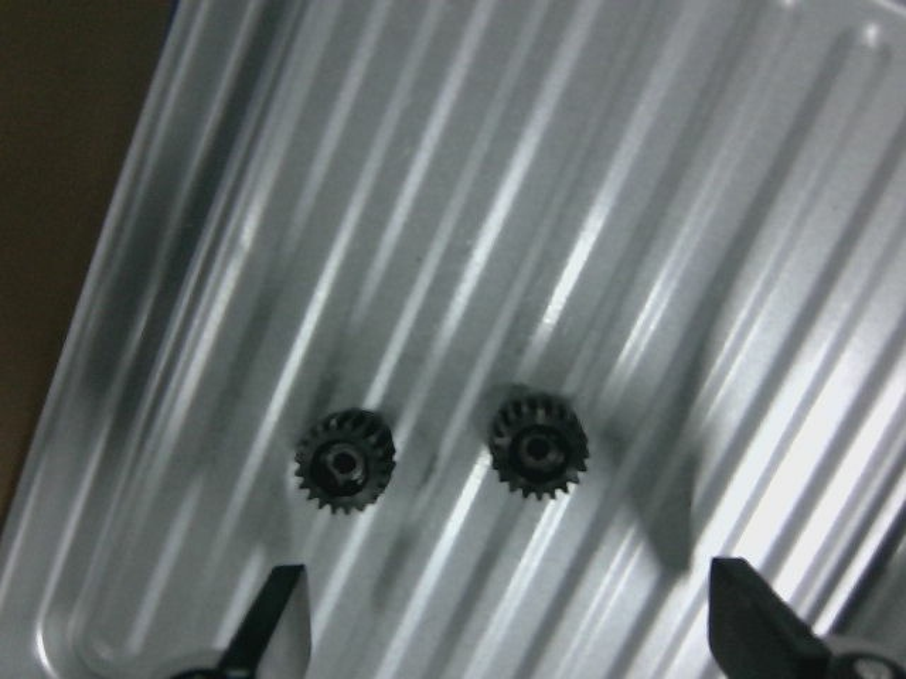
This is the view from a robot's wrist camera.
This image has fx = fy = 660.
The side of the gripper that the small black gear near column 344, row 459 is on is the left.
